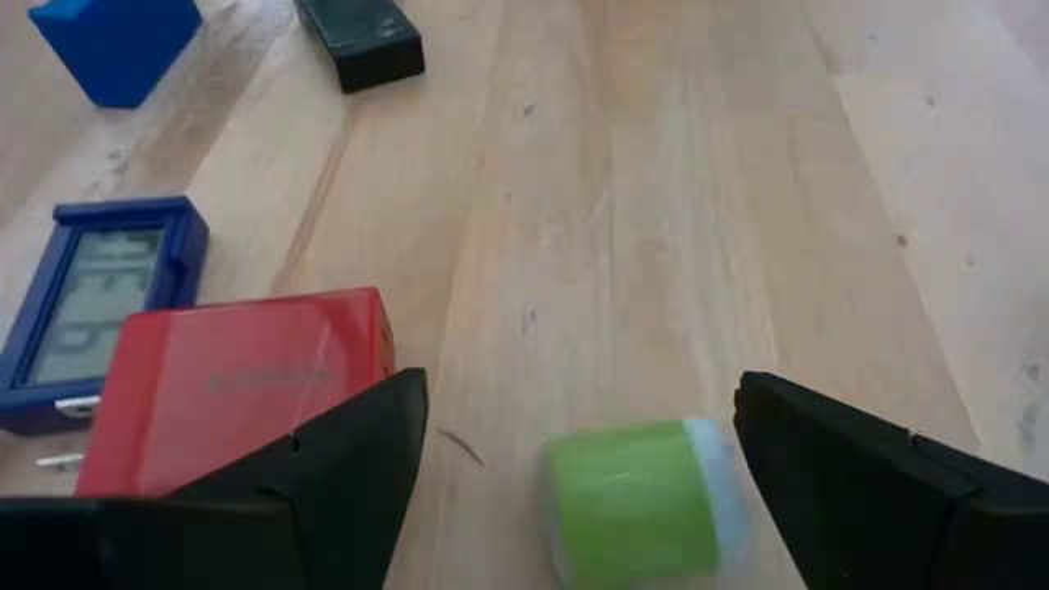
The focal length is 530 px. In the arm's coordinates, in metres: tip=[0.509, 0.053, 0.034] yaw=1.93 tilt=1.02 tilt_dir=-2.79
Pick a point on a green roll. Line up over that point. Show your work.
Green roll: pixel (631, 502)
Going straight down, the gripper lands at: (572, 425)
Offset right in the picture ≈ 0.010 m
Offset up in the picture ≈ -0.019 m
Picture right, in the arm's axes = (cos(yaw), sin(yaw)) = (cos(1.93), sin(1.93)) = (-0.352, 0.936)
Picture up, in the arm's axes = (-sin(yaw), cos(yaw)) = (-0.936, -0.352)
Move = offset right × picture right + offset up × picture up = 0.010 × (-0.352, 0.936) + (-0.019) × (-0.936, -0.352) = (0.014, 0.016) m
New position = tip + move = (0.509, 0.053) + (0.014, 0.016) = (0.523, 0.069) m
Length of the move = √(0.014² + 0.016²) = 0.021 m
Lined up to begin with (within 0.02 m)? 0.021 ≥ 0.02, so no
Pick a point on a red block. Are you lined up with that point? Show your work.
Red block: pixel (230, 385)
Going straight down, the gripper lands at: (572, 425)
Offset right in the picture ≈ -0.072 m
Offset up in the picture ≈ 0.001 m
Picture right, in the arm's axes = (cos(yaw), sin(yaw)) = (cos(1.93), sin(1.93)) = (-0.352, 0.936)
Picture up, in the arm's axes = (-sin(yaw), cos(yaw)) = (-0.936, -0.352)
Move = offset right × picture right + offset up × picture up = -0.072 × (-0.352, 0.936) + 0.001 × (-0.936, -0.352) = (0.024, -0.068) m
New position = tip + move = (0.509, 0.053) + (0.024, -0.068) = (0.533, -0.015) m
Length of the move = √(0.024² + (-0.068)²) = 0.072 m
Lined up (within 0.02 m)? 0.072 ≥ 0.02, so no
